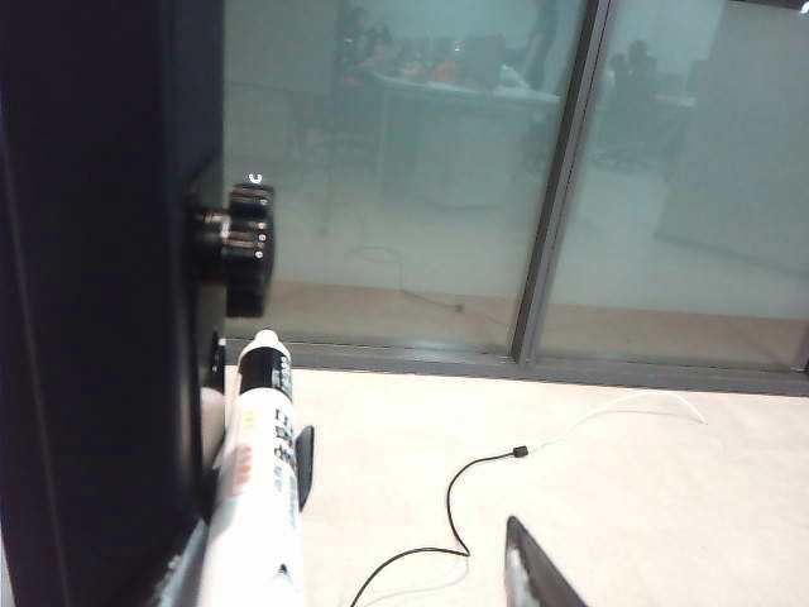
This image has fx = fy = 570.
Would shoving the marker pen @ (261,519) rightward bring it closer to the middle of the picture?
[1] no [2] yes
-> [2] yes
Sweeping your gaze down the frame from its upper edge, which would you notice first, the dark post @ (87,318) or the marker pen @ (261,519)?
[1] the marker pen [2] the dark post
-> [2] the dark post
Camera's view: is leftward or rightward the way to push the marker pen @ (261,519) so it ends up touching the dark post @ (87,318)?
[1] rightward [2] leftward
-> [2] leftward
